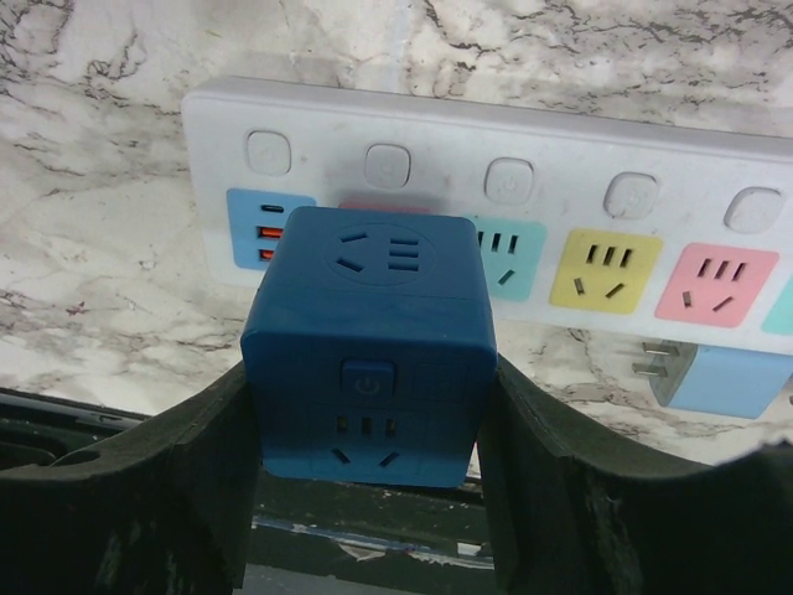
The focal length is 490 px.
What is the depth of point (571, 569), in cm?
7.3
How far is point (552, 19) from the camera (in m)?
0.164
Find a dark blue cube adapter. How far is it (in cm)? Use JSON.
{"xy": [369, 348], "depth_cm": 11.4}
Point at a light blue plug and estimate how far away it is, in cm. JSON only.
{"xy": [713, 378], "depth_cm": 21.0}
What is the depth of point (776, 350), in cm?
19.4
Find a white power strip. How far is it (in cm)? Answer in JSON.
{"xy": [558, 163], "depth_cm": 16.1}
